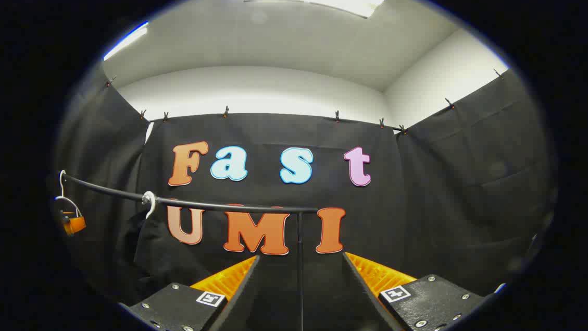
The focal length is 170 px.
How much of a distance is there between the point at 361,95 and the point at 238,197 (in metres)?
2.20

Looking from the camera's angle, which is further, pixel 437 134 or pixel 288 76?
pixel 288 76

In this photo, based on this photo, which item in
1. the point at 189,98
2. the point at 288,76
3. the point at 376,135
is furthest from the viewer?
the point at 288,76

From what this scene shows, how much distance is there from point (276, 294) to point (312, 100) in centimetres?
215.2

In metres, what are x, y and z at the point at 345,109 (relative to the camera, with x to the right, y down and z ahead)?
(0.637, -0.809, 1.933)

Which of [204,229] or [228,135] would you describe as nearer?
[204,229]

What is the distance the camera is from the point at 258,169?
3.179 ft

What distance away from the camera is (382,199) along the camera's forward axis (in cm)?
94.2

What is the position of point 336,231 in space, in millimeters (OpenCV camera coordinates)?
(244, 422, 857)

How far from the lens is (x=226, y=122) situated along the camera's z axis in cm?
107.9

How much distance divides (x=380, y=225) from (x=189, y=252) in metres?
1.23

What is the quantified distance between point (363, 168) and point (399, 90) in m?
1.66

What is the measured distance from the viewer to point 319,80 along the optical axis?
6.617ft

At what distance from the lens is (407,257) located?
0.77m

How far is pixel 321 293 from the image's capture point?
709 mm

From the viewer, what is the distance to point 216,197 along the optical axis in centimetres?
87.7

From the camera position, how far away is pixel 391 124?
1972 mm
